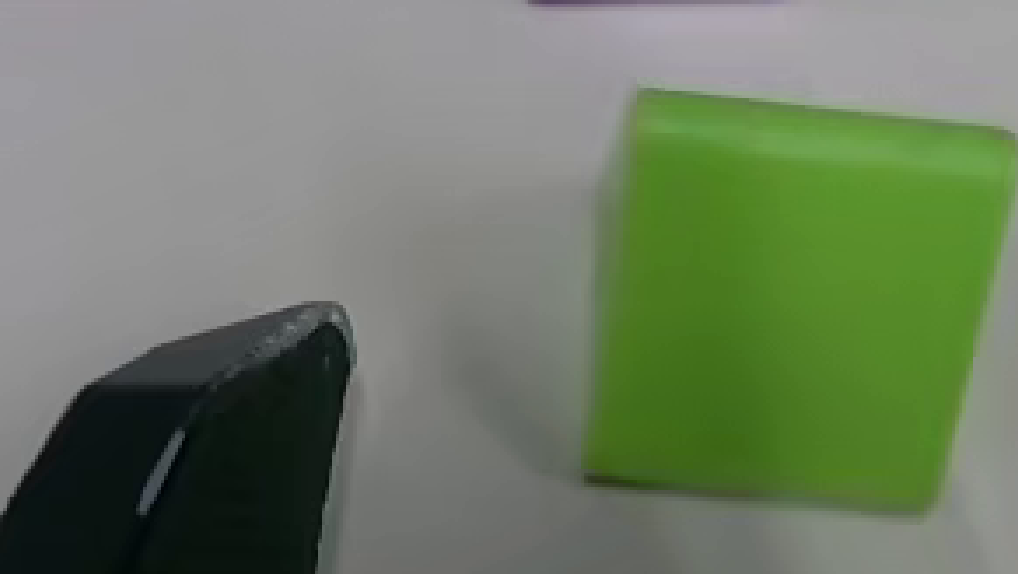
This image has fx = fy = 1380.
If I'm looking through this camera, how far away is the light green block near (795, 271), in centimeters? About 11.2 centimeters.
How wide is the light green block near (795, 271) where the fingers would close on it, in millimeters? About 32 millimeters.
